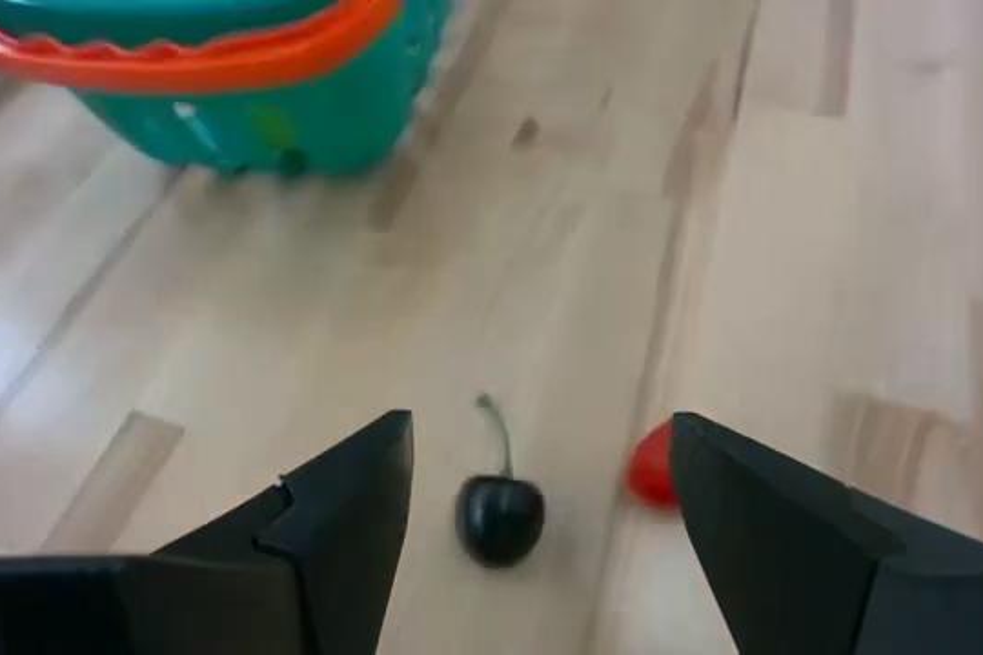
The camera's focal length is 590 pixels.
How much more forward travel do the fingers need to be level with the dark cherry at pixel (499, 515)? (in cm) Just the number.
3.7
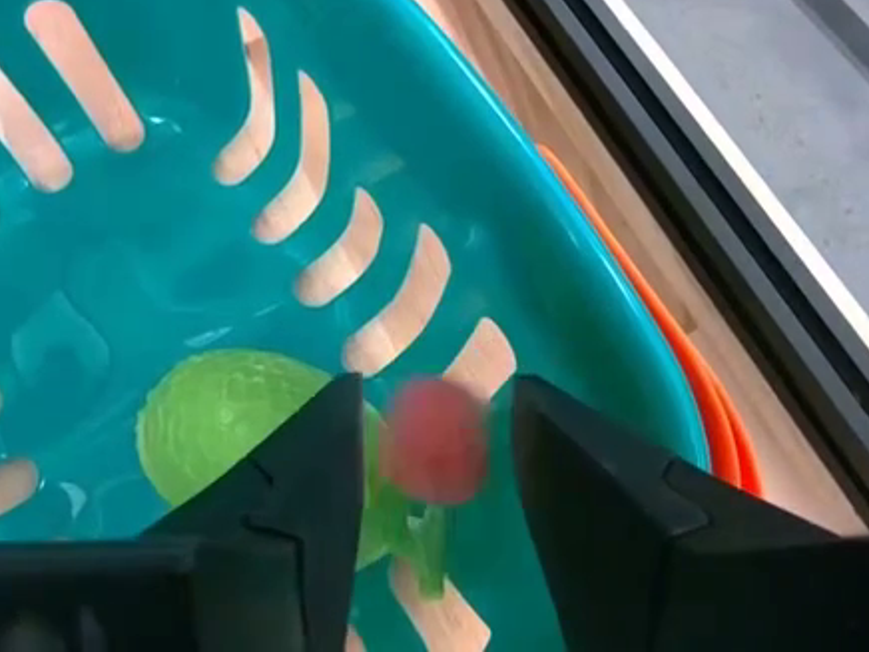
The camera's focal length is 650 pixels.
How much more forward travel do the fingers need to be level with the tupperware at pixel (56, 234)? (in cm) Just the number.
10.6
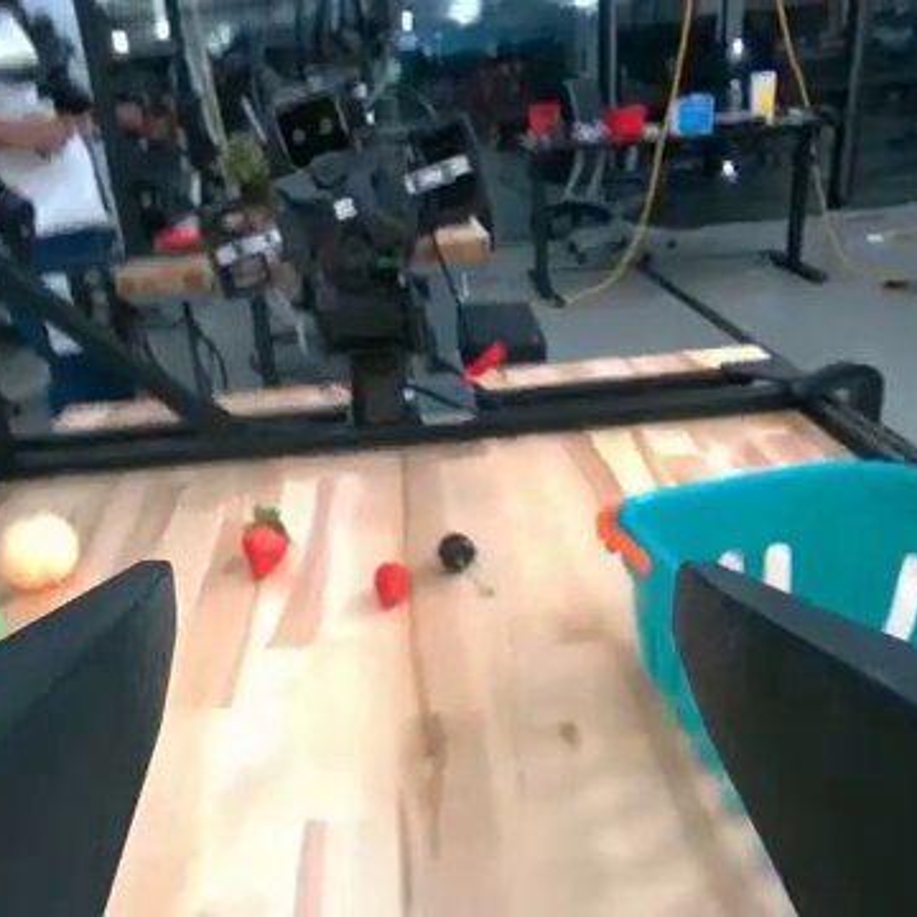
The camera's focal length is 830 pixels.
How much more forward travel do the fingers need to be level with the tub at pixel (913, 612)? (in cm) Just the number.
26.0
